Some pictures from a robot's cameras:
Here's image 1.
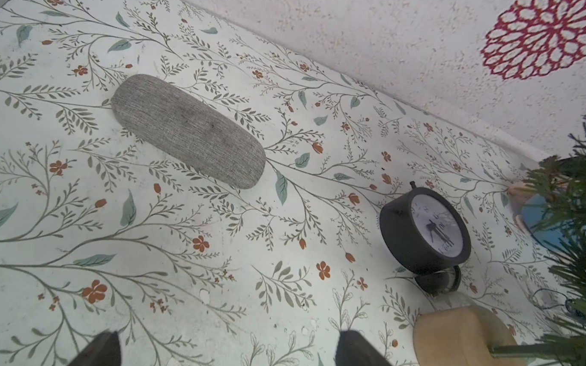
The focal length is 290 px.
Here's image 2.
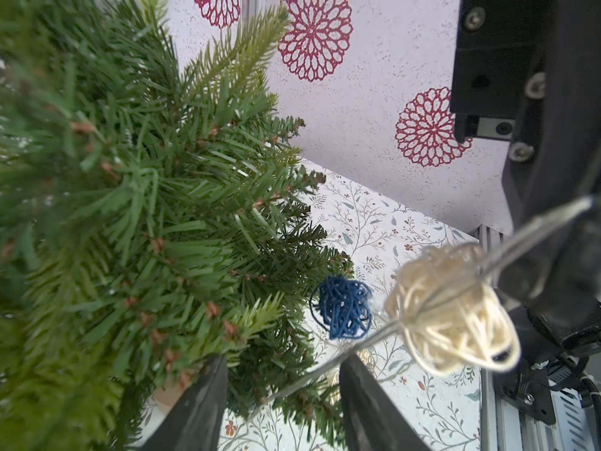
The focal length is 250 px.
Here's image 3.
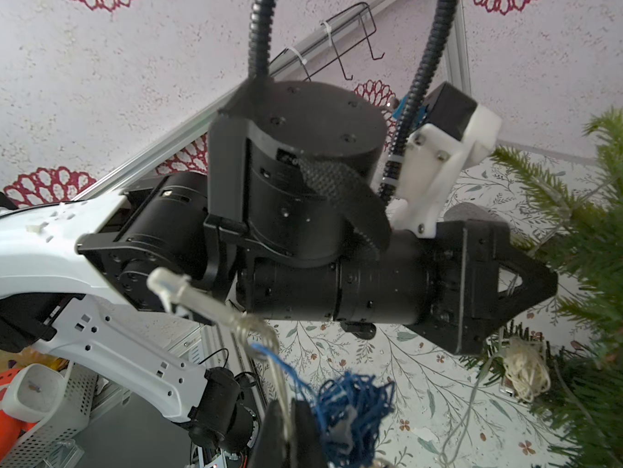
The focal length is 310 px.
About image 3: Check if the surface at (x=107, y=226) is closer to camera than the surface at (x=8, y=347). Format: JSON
{"answer": true}
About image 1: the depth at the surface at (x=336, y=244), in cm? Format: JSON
{"answer_cm": 31.9}
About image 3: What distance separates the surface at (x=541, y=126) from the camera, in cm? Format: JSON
{"answer_cm": 68.8}
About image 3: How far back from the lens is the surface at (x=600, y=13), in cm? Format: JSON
{"answer_cm": 51.5}
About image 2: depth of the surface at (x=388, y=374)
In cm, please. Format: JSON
{"answer_cm": 35.9}
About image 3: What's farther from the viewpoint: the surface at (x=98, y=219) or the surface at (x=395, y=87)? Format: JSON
{"answer": "surface at (x=395, y=87)"}
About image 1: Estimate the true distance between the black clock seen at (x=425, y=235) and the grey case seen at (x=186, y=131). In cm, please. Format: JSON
{"answer_cm": 26.1}
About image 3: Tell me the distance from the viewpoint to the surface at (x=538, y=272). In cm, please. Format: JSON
{"answer_cm": 20.9}
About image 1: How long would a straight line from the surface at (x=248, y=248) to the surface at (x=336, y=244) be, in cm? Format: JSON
{"answer_cm": 10.1}
